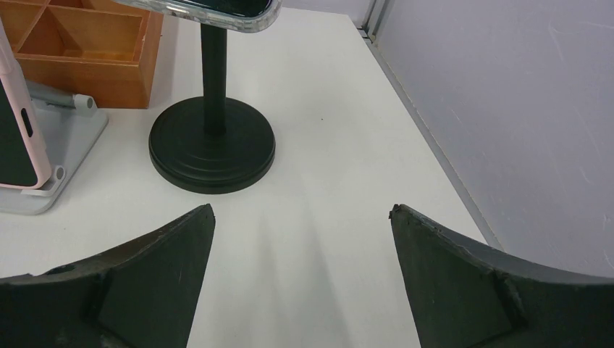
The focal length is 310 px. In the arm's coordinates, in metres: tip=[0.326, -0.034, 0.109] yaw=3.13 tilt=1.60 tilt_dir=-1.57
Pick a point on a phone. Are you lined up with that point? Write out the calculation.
Phone: pixel (24, 161)
Where the gripper would land if lowered vertically: (273, 288)
Error right in the image ≈ -0.169 m
Error up in the image ≈ 0.050 m
Image right, in the arm's axes = (cos(yaw), sin(yaw)) = (cos(3.13), sin(3.13)) = (-1.000, 0.012)
Image up, in the arm's axes = (-sin(yaw), cos(yaw)) = (-0.012, -1.000)
Move = error right · image right + error up · image up = -0.169 · (-1.000, 0.012) + 0.050 · (-0.012, -1.000) = (0.168, -0.052) m
New position = tip + move = (0.326, -0.034) + (0.168, -0.052) = (0.494, -0.086) m
Distance to move = √(0.168² + (-0.052)²) = 0.176 m
Lined up (within 0.02 m)? 0.176 ≥ 0.02, so no
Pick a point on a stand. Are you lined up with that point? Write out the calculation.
Stand: pixel (211, 138)
Where the gripper would land if lowered vertically: (273, 288)
Error right in the image ≈ -0.067 m
Error up in the image ≈ 0.125 m
Image right, in the arm's axes = (cos(yaw), sin(yaw)) = (cos(3.13), sin(3.13)) = (-1.000, 0.012)
Image up, in the arm's axes = (-sin(yaw), cos(yaw)) = (-0.012, -1.000)
Move = error right · image right + error up · image up = -0.067 · (-1.000, 0.012) + 0.125 · (-0.012, -1.000) = (0.066, -0.126) m
New position = tip + move = (0.326, -0.034) + (0.066, -0.126) = (0.392, -0.160) m
Distance to move = √(0.066² + (-0.126)²) = 0.142 m
Lined up (within 0.02 m)? 0.142 ≥ 0.02, so no
